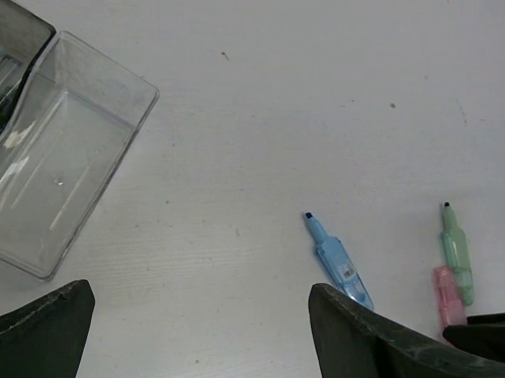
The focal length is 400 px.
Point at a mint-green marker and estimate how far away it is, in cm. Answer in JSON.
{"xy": [453, 237], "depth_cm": 43.5}
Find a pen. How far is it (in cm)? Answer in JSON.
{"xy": [332, 255], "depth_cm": 37.8}
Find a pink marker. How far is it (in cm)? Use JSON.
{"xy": [450, 305], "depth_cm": 42.1}
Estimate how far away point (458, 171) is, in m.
0.470
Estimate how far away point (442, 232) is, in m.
0.444
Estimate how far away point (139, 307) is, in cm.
32.5
